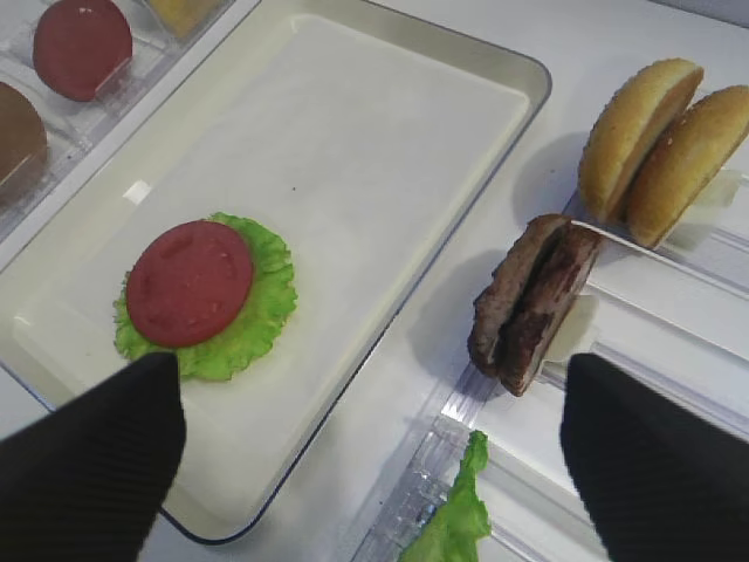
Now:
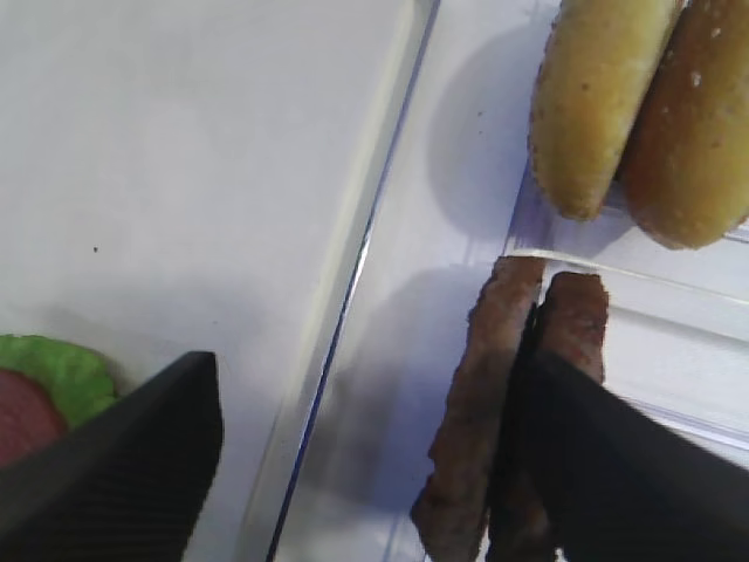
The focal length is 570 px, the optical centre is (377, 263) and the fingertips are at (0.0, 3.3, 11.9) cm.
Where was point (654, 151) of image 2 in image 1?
[644, 178]
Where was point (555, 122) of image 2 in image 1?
[595, 146]
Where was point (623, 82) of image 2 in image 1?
[631, 128]
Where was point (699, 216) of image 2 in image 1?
[658, 206]
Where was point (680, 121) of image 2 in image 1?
[658, 160]
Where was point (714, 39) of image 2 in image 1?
[682, 124]
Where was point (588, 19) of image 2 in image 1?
[621, 100]
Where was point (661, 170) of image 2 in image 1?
[644, 187]
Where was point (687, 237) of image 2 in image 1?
[652, 222]
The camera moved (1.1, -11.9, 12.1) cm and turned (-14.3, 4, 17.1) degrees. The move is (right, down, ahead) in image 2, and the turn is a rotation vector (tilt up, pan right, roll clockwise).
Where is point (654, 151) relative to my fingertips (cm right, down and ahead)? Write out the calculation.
Same point in image 1: (644, 178)
Lens distortion: small
Without the rotation = (644, 178) rotated by (14.3, -4, -17.1) degrees = (558, -46)
Disparity in y = -46 − 151 = -197 px
Pixels from centre = -46 − 263 = -309 px
Depth = (focal length × move down − pixels from centre × move ahead) / disparity = (570 × (-11.9) − (-309) × 12.1) / (-197) = (-6783 − (-3738.9)) / (-197) = -3044.1 / (-197) = 15.5 cm
Right of the camera = (x − centre x) × depth / focal length = (654 − 377) × 15.5 / 570 = 7.5 cm
Down from the camera = (y − centre y) × depth / focal length = (151 − 263) × 15.5 / 570 = -3.0 cm
From the fingertips = (right, down, depth) − fingertips = (7.5, -3.0, 15.5) − (0.0, 3.3, 11.9) = (7.5, -6.3, 3.6) cm
Between the fingers? no
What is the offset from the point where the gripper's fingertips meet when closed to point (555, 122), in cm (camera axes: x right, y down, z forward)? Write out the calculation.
Same point in image 1: (595, 146)
Lens distortion: small
Without the rotation = (595, 146) rotated by (14.3, -4, -17.1) degrees = (501, -67)
Disparity in y = -67 − 122 = -189 px
Pixels from centre = -67 − 263 = -330 px
Depth = (focal length × move down − pixels from centre × move ahead) / disparity = (570 × (-11.9) − (-330) × 12.1) / (-189) = (-6783 − (-3993)) / (-189) = -2790 / (-189) = 14.8 cm
Right of the camera = (x − centre x) × depth / focal length = (555 − 377) × 14.8 / 570 = 4.6 cm
Down from the camera = (y − centre y) × depth / focal length = (122 − 263) × 14.8 / 570 = -3.7 cm
From the fingertips = (right, down, depth) − fingertips = (4.6, -3.7, 14.8) − (0.0, 3.3, 11.9) = (4.6, -7.0, 2.9) cm
Between the fingers? no
